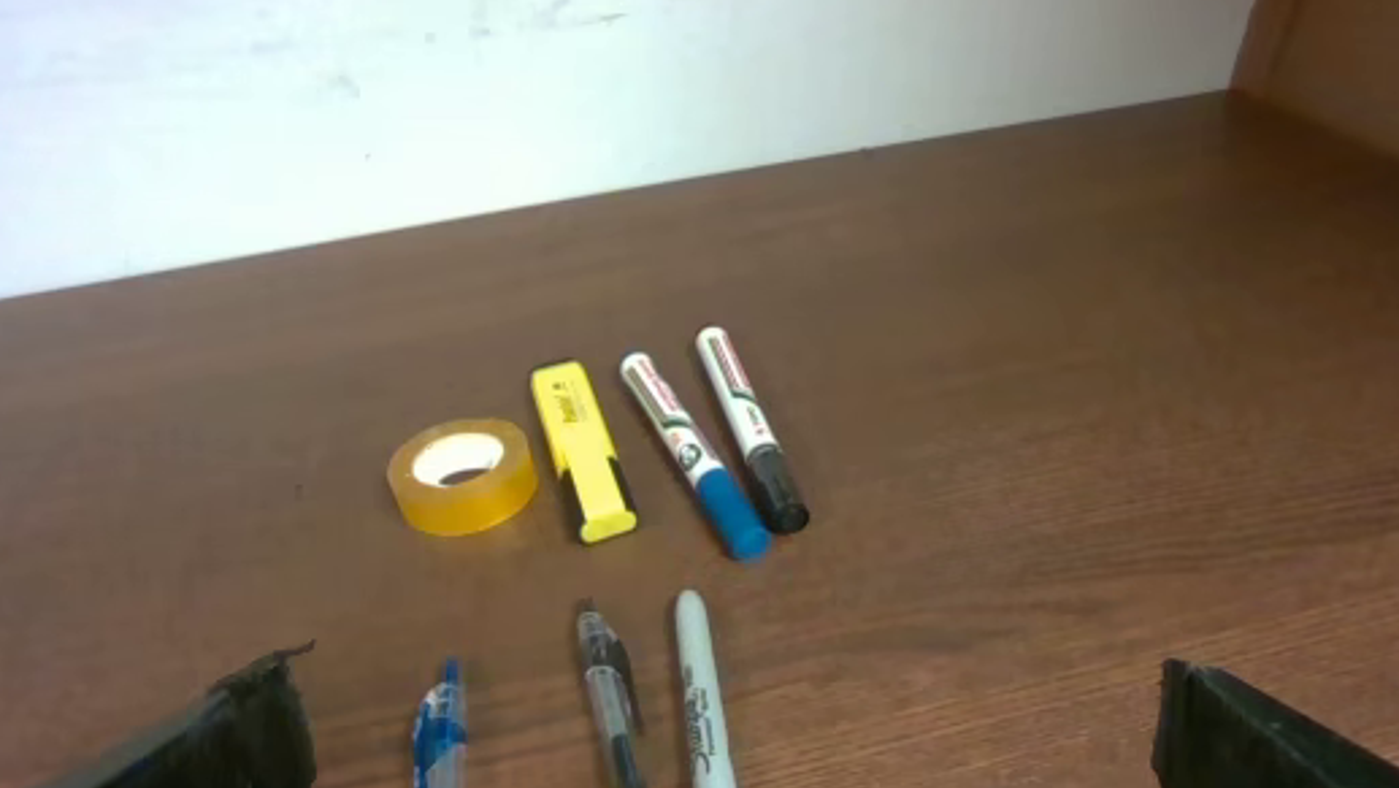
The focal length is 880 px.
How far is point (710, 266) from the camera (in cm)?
51.7
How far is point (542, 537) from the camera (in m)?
0.346
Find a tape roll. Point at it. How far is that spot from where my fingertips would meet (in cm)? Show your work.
Where the fingertips would meet: pixel (739, 709), depth ~ 9.5 cm
Tape roll: pixel (464, 480), depth ~ 36.3 cm
Ahead = object depth - fingertip depth = 36.3 - 9.5 = 26.8 cm
Right of the fingertips ~ -11.4 cm
Down from the fingertips ~ 0.4 cm
Total distance = sqrt(ahead**2 + right**2 + down**2) = sqrt(26.8**2 + (-11.4)**2 + 0.4**2) = 29.1 cm
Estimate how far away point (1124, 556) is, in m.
0.314
